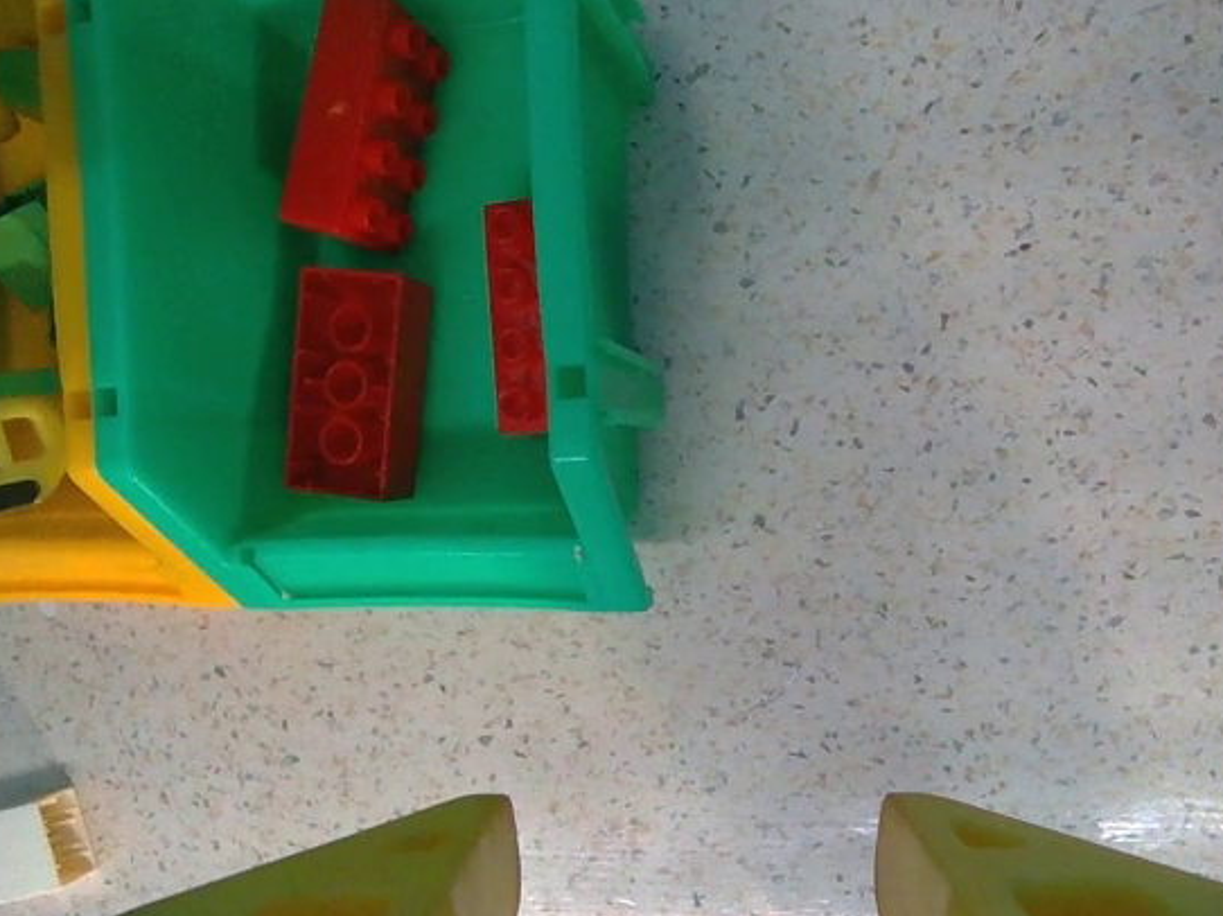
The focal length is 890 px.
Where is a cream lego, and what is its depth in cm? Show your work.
Location: (14, 847)
Opposite edges: (9, 807), (38, 895)
Size in pixels = √((38 − 9)² + (895 − 807)²) = 93 px
True size ≈ 3.2 cm
Depth = focal length × true size / size in pixels = 890 × 3.2 / 93 = 30.6 cm
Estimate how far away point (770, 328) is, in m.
0.250
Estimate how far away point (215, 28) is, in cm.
22.8
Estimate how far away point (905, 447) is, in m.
0.244
